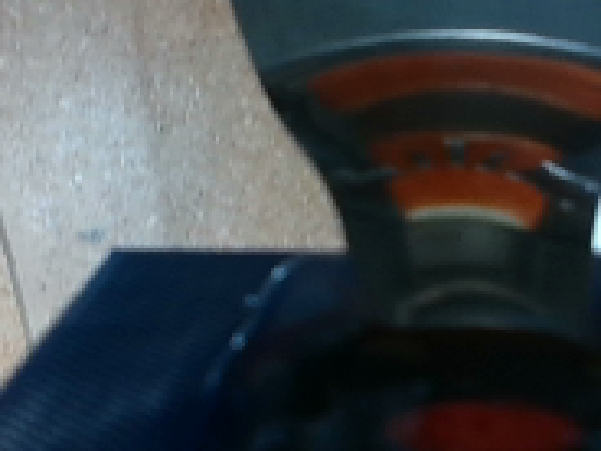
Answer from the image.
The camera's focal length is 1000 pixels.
- Give the 3D distance separating the surface at (200, 44) and the surface at (1, 197).
A) 9.3 cm
B) 6.5 cm
C) 13.3 cm
- B)
- the depth at the surface at (99, 178)?
A) 56.4 cm
B) 25.9 cm
C) 38.2 cm
D) 83.3 cm
- B)
- camera to the surface at (129, 197) distance pls
A) 16.3 cm
B) 25.9 cm
C) 10.2 cm
- B)
- I'd like the distance from the camera to the surface at (191, 14).
A) 17.4 cm
B) 24.9 cm
- B)
- how far between the surface at (158, 86) and the surface at (191, 14)
A) 4.8 cm
B) 3.1 cm
C) 7.4 cm
D) 2.0 cm
- D)
- Compute the depth of the surface at (200, 44) in camera coordinates.
A) 43.2 cm
B) 14.5 cm
C) 25.0 cm
- C)
